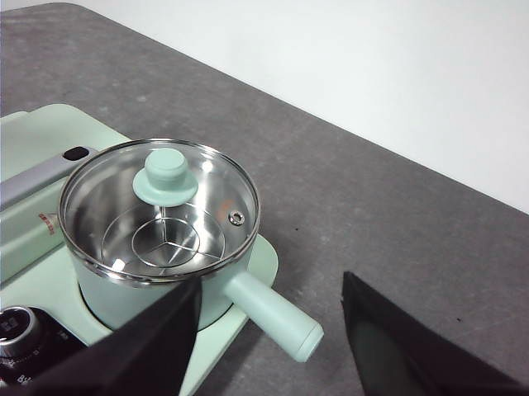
The lid at 186,220 lies at roughly 34 centimeters from the camera.
The lateral shift required before the jaws line up with the lid at 186,220 is 8 centimeters to the left.
